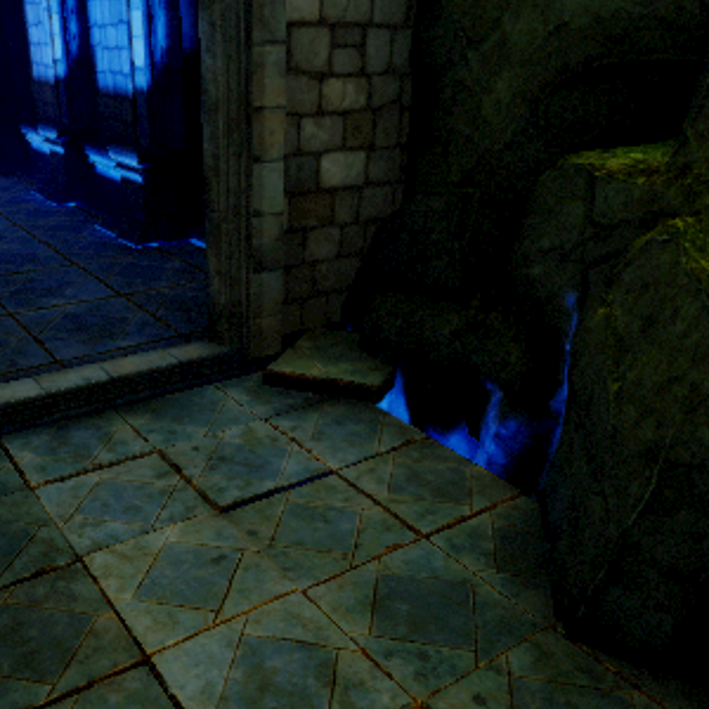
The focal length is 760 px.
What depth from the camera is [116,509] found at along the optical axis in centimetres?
470

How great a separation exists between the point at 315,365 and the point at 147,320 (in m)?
2.02

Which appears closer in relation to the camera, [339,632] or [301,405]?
[339,632]

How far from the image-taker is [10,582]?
13.0 ft

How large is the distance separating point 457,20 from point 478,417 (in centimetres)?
323

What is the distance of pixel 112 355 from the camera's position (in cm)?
654

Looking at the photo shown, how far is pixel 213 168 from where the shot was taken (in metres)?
6.23

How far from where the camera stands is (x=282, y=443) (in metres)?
5.60

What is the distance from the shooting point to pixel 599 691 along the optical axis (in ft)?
11.9

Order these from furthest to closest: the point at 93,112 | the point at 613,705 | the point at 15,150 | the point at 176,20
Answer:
the point at 15,150
the point at 93,112
the point at 176,20
the point at 613,705

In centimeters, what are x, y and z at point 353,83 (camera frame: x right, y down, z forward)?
(-5, -232, 667)

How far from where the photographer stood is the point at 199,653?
11.8 feet

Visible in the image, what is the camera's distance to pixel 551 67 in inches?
236

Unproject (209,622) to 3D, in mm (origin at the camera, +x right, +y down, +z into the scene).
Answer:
(-768, 1399, 3811)

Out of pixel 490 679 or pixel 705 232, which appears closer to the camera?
pixel 490 679

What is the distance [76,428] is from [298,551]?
7.26 ft

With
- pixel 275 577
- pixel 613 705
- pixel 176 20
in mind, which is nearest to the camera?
pixel 613 705

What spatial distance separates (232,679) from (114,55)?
10159 mm

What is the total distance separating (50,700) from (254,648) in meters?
0.98

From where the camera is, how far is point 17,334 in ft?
22.6

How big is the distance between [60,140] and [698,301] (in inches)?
425

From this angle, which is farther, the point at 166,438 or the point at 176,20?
the point at 176,20

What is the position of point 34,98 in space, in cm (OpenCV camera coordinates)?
(-628, -498, 1433)
